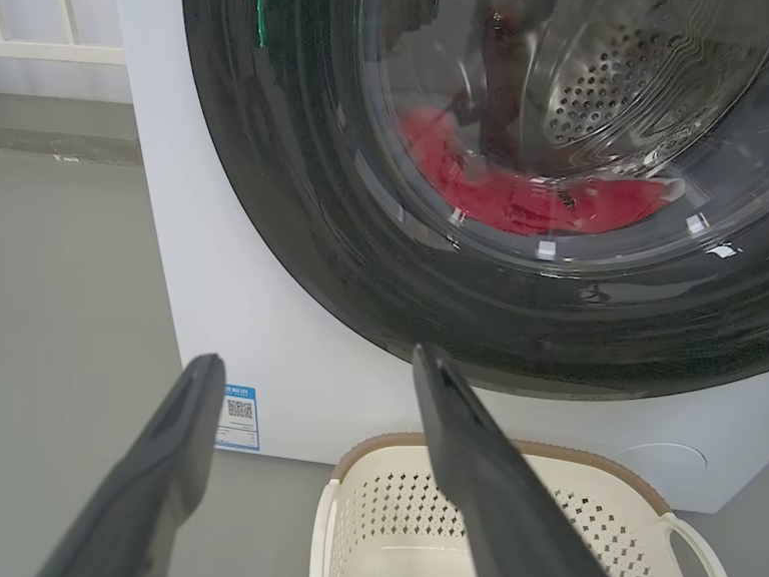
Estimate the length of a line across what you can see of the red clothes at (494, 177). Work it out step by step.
Physical size ≈ 16.8 cm
Endpoints: (413, 151), (634, 222)
Size in pixels = √((634 - 413)² + (222 - 151)²) = 232 px
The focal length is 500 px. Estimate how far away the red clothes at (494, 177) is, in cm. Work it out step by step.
Depth = focal length × physical size / size in pixels = 500 × 16.8 / 232 = 36.2 cm
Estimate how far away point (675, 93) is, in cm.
31.6
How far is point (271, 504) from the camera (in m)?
0.50
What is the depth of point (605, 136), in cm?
34.0
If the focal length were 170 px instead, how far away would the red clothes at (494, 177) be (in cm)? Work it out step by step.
Depth = focal length × physical size / size in pixels = 170 × 16.8 / 232 = 12.3 cm
